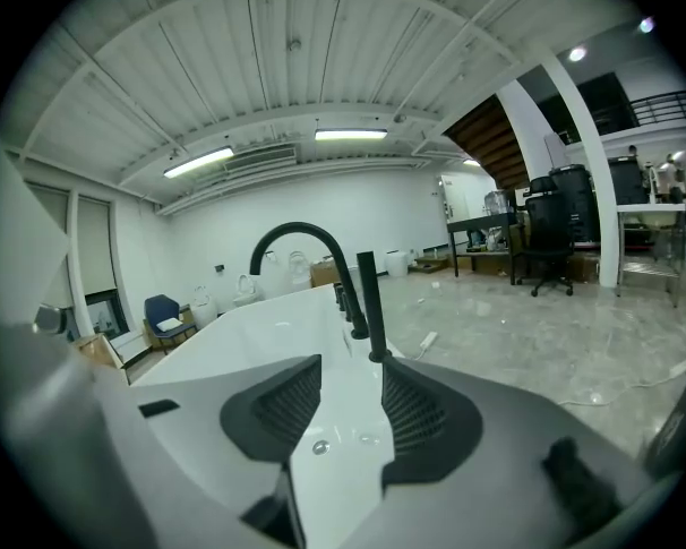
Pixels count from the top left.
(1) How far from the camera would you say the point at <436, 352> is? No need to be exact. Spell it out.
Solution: one hundred four centimetres
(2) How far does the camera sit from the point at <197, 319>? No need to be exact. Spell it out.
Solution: two hundred eighty-three centimetres
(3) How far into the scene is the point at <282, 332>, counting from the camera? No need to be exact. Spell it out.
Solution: one hundred five centimetres
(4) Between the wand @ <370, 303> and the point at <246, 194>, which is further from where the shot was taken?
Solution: the point at <246, 194>
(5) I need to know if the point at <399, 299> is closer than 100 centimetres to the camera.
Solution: no
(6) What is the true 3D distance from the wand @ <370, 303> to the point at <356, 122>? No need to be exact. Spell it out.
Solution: three hundred fifty-three centimetres
